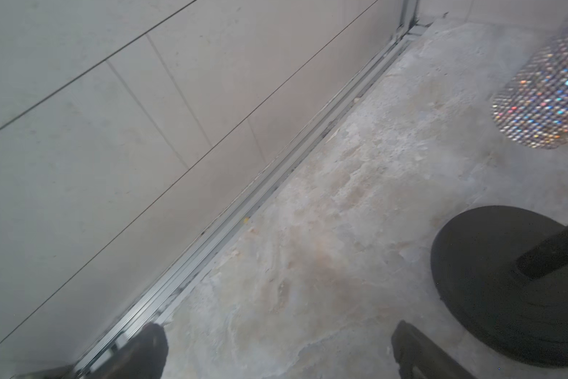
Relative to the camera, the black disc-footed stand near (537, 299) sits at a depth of 17.0cm.
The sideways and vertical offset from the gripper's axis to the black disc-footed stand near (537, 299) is 18.1cm to the right and 5.0cm down.
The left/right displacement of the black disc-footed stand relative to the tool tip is 18.1cm to the right.
